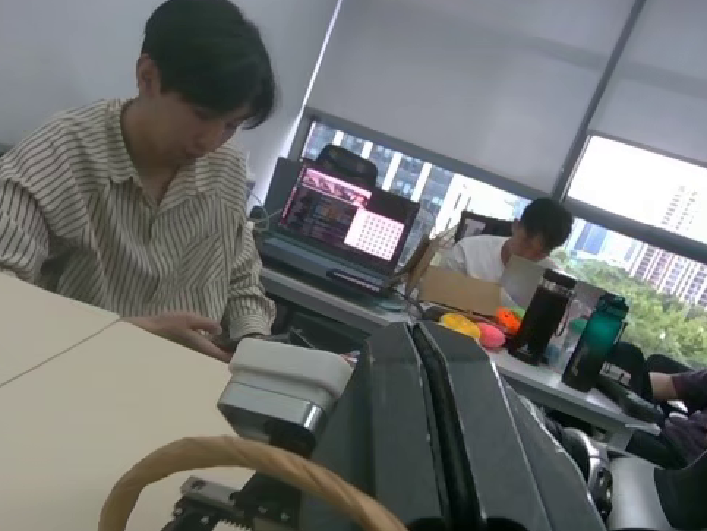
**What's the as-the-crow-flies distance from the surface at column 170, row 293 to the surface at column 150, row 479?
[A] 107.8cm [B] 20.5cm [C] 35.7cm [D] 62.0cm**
[A]

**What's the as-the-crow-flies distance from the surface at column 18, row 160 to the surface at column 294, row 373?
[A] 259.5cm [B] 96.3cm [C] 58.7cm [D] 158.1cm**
[B]

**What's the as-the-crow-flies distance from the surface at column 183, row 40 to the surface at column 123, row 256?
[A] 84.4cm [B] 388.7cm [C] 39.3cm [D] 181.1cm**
[C]

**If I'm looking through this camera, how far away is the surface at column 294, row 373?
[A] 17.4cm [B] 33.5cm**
[A]

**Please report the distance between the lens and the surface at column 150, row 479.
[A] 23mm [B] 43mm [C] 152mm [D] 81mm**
[D]

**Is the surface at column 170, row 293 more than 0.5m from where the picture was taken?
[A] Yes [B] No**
[A]

